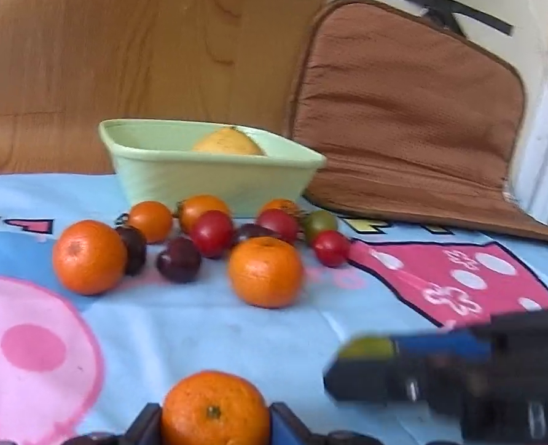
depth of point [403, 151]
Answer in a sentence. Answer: Point [403, 151] sits 22.3 in from the camera.
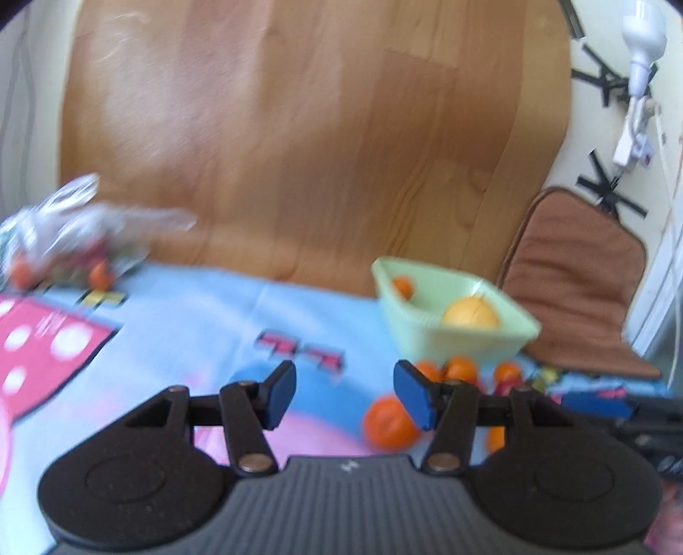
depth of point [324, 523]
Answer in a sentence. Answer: Point [324, 523] sits 1.7 in from the camera.
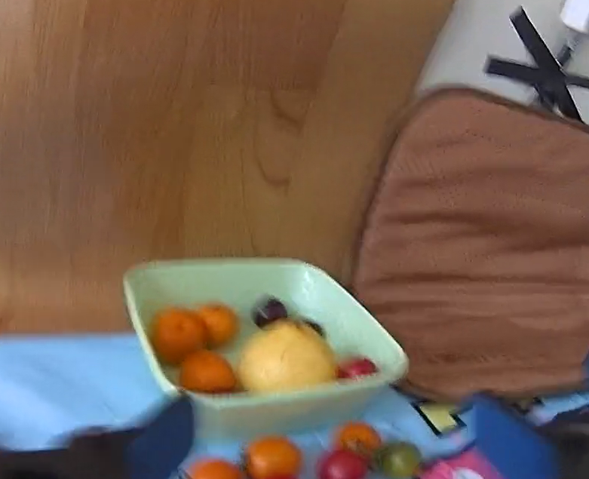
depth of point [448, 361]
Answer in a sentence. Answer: Point [448, 361] sits 17.7 in from the camera.
